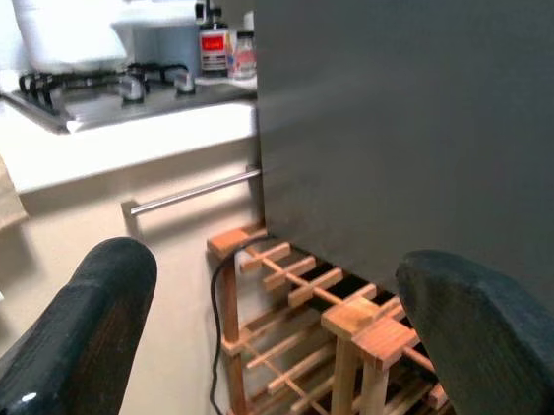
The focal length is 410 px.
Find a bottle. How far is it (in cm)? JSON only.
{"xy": [214, 30], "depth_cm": 81.6}
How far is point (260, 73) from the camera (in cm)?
46.2
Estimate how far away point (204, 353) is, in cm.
63.2
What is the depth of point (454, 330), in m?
0.08
